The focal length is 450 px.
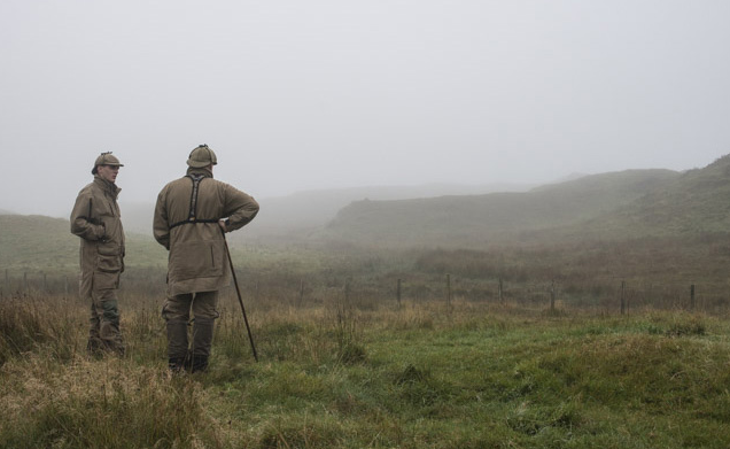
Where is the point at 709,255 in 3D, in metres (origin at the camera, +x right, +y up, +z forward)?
(16.63, -1.50, 21.76)

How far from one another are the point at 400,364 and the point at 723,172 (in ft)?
144

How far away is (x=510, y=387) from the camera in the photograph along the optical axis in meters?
5.18

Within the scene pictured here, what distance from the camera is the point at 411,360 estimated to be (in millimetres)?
6404

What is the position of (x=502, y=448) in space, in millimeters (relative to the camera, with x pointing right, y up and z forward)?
(1068, -1744, 3513)

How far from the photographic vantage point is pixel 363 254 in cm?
3268

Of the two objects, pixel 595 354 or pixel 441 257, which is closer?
pixel 595 354

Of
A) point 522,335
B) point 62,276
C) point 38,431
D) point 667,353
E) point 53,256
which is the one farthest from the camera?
point 53,256

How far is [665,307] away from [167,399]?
14684mm

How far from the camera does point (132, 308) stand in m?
11.6

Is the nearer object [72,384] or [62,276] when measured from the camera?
[72,384]

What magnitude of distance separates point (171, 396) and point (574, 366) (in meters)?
4.41

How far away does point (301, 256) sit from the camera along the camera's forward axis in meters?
31.2

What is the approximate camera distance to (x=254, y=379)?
537 centimetres

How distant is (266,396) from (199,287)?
55.3 inches

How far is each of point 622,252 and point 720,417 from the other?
2417cm

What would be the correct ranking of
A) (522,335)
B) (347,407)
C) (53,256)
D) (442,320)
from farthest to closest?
(53,256) > (442,320) > (522,335) > (347,407)

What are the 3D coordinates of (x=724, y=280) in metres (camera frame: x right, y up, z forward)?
(13.67, -2.14, 17.14)

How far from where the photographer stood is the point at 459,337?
8.57 metres

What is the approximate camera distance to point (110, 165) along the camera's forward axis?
6125 millimetres

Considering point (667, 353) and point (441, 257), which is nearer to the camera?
point (667, 353)

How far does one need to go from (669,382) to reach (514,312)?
7.80 m

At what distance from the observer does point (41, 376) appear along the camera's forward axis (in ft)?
13.4
